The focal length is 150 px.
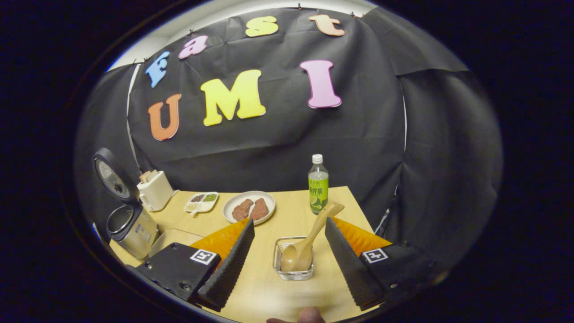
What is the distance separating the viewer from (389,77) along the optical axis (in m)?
0.515

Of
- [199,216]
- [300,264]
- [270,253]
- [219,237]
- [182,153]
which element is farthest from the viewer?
[182,153]

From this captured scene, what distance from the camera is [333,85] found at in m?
0.591

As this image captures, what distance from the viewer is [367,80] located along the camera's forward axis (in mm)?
555

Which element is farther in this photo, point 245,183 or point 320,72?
point 245,183

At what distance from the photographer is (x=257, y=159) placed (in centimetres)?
73.8

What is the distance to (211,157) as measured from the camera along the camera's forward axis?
28.68 inches

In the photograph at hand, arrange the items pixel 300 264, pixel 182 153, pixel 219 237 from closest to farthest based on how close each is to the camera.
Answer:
pixel 219 237 < pixel 300 264 < pixel 182 153

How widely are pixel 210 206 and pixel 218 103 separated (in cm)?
58.9

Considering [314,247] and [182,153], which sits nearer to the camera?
[314,247]

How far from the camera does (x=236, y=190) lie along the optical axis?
0.802 metres

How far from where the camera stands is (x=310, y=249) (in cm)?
22.6

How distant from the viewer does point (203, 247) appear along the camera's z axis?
2.94 inches

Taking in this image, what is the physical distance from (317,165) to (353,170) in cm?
40.6

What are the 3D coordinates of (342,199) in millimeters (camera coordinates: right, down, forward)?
(206, 152, 501)

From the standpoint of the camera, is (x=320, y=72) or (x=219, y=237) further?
(x=320, y=72)

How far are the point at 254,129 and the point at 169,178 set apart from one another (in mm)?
718

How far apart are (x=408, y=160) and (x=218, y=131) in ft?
3.556

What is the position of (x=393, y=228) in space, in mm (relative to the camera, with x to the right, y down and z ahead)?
(762, 524, 721)

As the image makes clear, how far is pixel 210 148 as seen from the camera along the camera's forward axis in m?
0.716

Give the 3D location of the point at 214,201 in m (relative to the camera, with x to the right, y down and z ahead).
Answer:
(-0.333, 0.189, 0.571)

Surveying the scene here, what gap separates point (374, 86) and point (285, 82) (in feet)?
1.573

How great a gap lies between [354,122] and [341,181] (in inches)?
14.21
